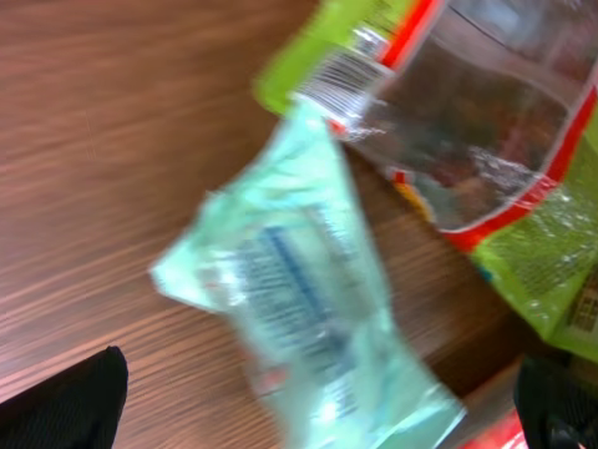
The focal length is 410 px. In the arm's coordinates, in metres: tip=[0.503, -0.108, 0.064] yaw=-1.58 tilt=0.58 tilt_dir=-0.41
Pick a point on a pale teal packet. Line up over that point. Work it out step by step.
Pale teal packet: at (270, 263)
Going straight down, the gripper lands at: (296, 345)
Gap right in the image ≈ -0.008 m
Gap up in the image ≈ 0.025 m
Image right, in the arm's axes = (cos(yaw), sin(yaw)) = (cos(-1.58), sin(-1.58)) = (-0.009, -1.000)
Image up, in the arm's axes = (-sin(yaw), cos(yaw)) = (1.000, -0.009)
Move = gap right × image right + gap up × image up = -0.008 × (-0.009, -1.000) + 0.025 × (1.000, -0.009) = (0.025, 0.008) m
Target = tip + move = (0.503, -0.108) + (0.025, 0.008) = (0.528, -0.100) m
Length of the move = √(0.025² + 0.008²) = 0.026 m
Lined up to begin with (within 0.02 m)? 0.026 ≥ 0.02, so no
